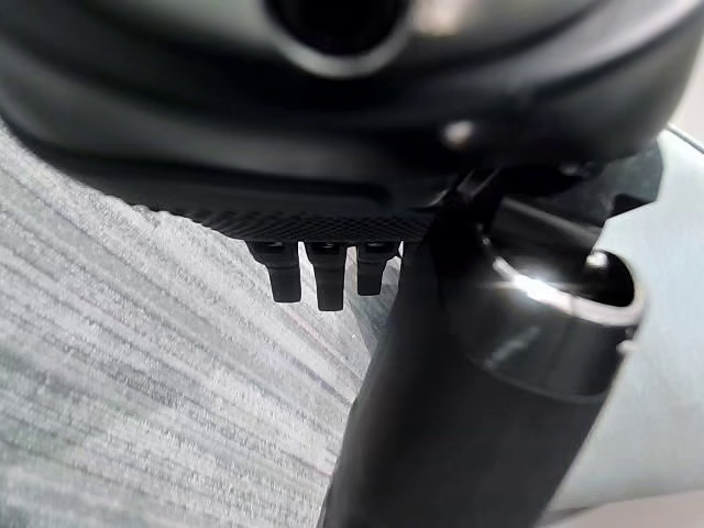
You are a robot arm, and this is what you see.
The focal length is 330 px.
straight-line distance the surface at (545, 498) to the surface at (431, 462) = 2.4cm
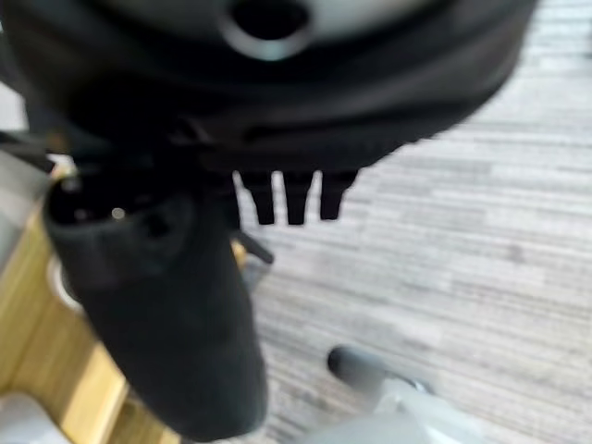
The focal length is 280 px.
straight-line distance the surface at (478, 369) to the surface at (30, 247) = 75.5cm
